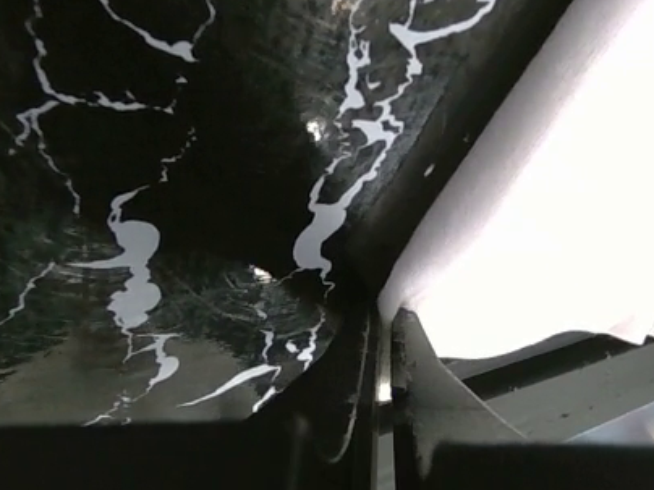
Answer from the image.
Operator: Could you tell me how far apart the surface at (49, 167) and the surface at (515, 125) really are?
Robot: 7.2 cm
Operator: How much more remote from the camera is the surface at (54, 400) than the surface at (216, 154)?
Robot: 3.4 cm
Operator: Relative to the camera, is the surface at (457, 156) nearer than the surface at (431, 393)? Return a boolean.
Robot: false
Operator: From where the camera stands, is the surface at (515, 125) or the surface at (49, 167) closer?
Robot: the surface at (49, 167)
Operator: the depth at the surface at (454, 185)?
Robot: 11.9 cm
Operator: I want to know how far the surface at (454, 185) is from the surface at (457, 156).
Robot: 0.6 cm
